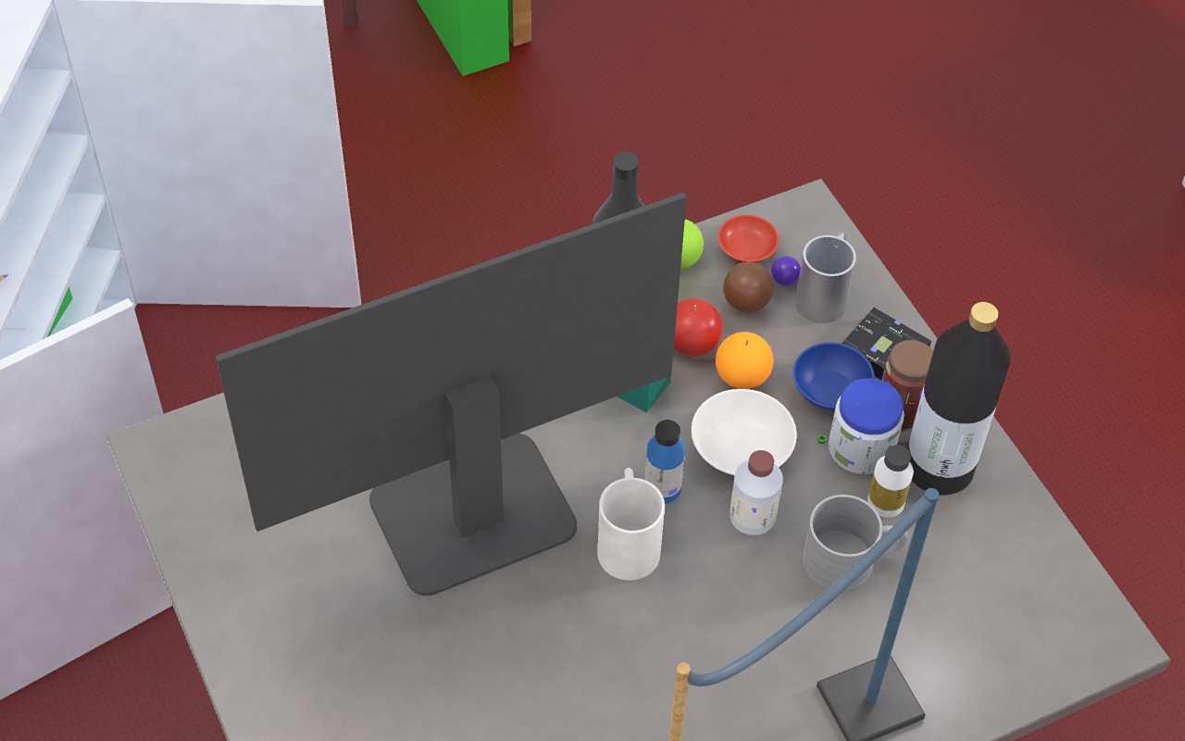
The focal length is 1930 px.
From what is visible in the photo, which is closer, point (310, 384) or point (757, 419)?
point (310, 384)

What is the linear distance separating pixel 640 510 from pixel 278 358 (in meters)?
0.553

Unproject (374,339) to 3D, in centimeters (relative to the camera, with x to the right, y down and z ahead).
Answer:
(-22.6, -3.2, 200.3)

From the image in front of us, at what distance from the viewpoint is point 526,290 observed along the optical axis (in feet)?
6.743

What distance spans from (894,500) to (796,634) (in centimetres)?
21.0

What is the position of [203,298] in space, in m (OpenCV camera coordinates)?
(-0.669, -0.123, 3.319)

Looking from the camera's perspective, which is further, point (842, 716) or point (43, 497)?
point (43, 497)

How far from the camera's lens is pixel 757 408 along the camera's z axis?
8.021 ft

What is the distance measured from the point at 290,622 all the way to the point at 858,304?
0.860 metres

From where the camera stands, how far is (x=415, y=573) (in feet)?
7.552

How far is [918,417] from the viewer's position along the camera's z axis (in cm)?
232.6

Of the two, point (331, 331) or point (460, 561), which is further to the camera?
point (460, 561)

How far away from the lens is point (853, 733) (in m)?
2.184

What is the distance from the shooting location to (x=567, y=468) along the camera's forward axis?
7.896ft

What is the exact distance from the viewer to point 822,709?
2.217 m

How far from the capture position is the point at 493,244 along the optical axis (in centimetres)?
342.8

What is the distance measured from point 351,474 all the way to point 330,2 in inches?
72.14
